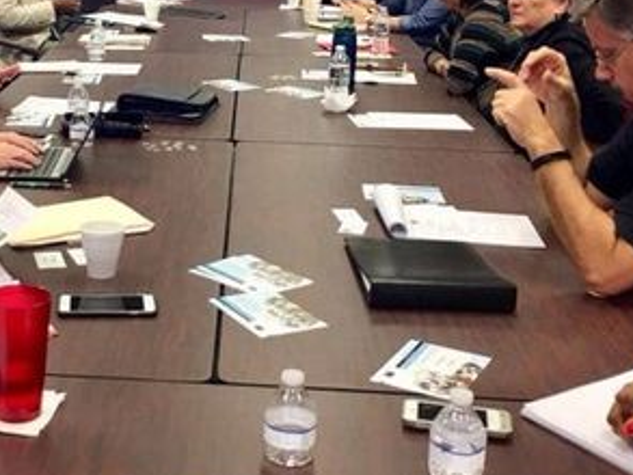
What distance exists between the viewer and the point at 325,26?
5.70 m

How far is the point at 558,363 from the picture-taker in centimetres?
176

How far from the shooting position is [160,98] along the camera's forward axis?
3.29m

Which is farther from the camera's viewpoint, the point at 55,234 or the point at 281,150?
the point at 281,150

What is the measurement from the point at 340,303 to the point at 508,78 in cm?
117

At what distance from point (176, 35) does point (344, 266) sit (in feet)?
10.7

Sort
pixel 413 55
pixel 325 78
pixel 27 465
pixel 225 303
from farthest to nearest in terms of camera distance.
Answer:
pixel 413 55 → pixel 325 78 → pixel 225 303 → pixel 27 465

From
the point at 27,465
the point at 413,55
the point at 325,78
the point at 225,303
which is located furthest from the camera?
the point at 413,55

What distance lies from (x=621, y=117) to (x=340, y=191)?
3.96ft

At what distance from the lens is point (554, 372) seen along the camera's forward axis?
1.72 m

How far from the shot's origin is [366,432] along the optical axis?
1.48 m

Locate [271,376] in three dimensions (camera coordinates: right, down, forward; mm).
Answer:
(-67, 203, 1626)

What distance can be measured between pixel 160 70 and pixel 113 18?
135cm

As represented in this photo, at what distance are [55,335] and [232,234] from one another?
2.01 feet

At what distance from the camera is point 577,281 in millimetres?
2128

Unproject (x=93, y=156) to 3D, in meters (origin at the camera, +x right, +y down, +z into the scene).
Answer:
(-0.57, -0.21, 2.80)

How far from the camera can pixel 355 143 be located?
3.12m

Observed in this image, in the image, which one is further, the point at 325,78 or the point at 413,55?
the point at 413,55

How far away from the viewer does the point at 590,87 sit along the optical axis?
3420 millimetres

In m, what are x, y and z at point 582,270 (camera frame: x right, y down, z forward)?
(0.48, 0.06, 2.08)

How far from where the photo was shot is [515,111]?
7.91 ft

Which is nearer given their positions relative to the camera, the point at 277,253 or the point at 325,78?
the point at 277,253

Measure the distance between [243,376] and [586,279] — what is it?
744 millimetres
